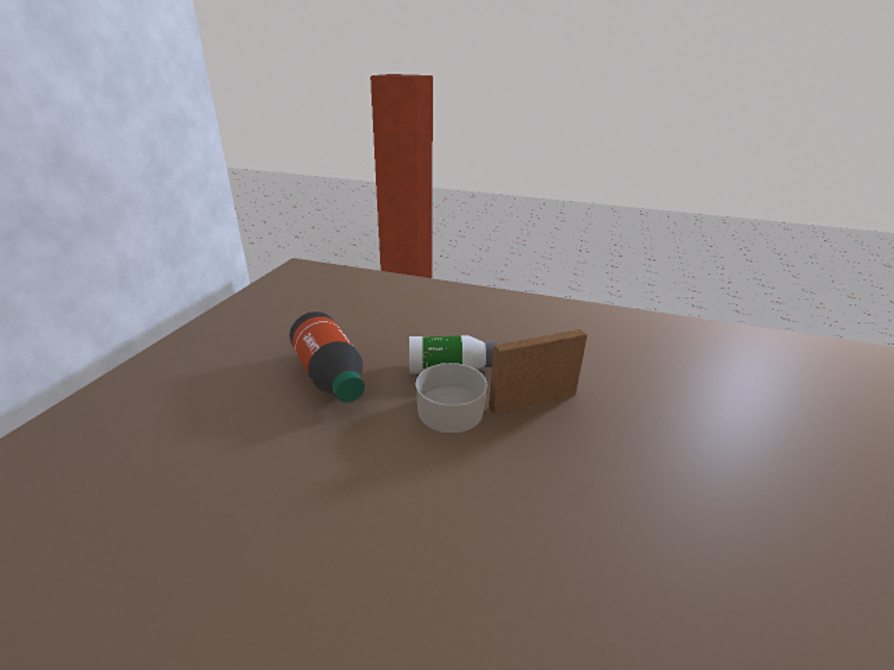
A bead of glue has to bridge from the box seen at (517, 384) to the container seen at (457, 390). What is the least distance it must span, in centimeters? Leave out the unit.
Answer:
0.5
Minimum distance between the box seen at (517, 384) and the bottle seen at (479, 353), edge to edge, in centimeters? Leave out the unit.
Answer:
4.9
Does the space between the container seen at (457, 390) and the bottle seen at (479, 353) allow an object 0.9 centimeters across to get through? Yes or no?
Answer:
yes
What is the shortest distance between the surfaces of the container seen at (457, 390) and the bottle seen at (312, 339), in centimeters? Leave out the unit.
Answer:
5.3
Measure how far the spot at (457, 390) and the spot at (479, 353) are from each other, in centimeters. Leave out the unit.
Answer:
5.0
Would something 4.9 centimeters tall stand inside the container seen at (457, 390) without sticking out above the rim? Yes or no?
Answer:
no
